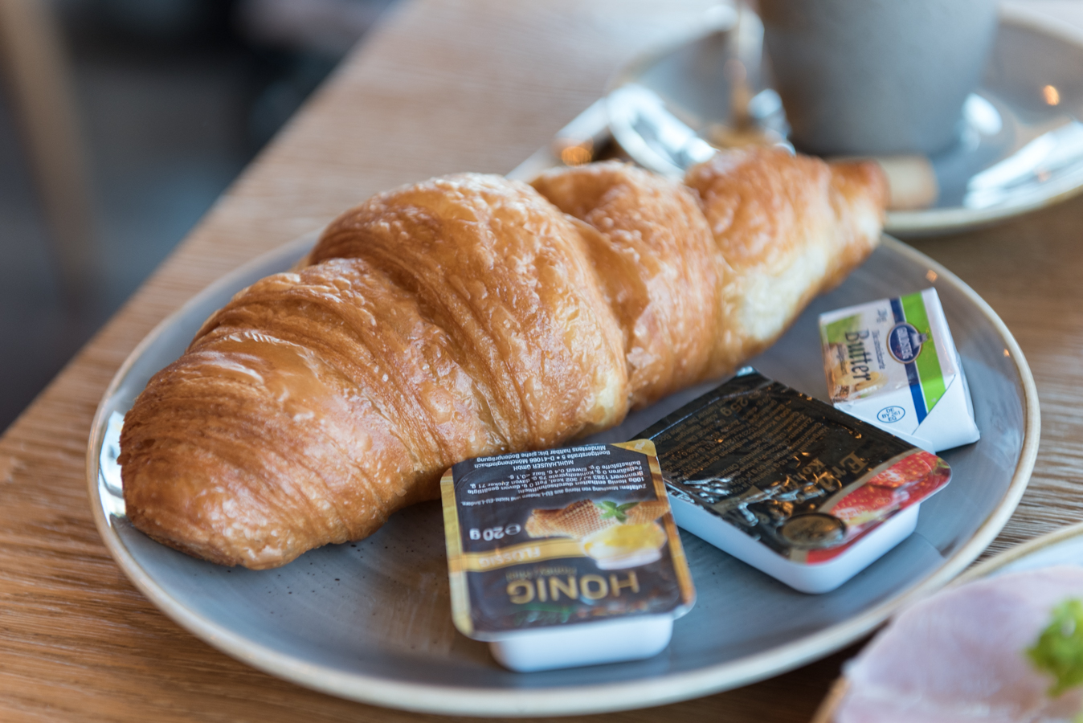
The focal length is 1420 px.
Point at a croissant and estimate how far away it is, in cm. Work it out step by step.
Location: (476, 339)
Edge pixels: (124, 479), (883, 182)
Size in the image = √((883 − 124)² + (479 − 182)²) = 815 px
Physical size ≈ 18.2 cm
Depth = focal length × physical size / size in the image = 1420 × 18.2 / 815 = 31.7 cm
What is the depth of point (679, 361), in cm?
34.4
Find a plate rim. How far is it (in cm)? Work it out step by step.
Location: (561, 692)
Edge pixels: (139, 589), (1003, 524)
Size in the image = √((1003 − 139)² + (589 − 524)²) = 866 px
Physical size ≈ 15.9 cm
Depth = focal length × physical size / size in the image = 1420 × 15.9 / 866 = 26.1 cm
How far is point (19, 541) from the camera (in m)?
0.324
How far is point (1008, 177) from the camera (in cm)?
41.0
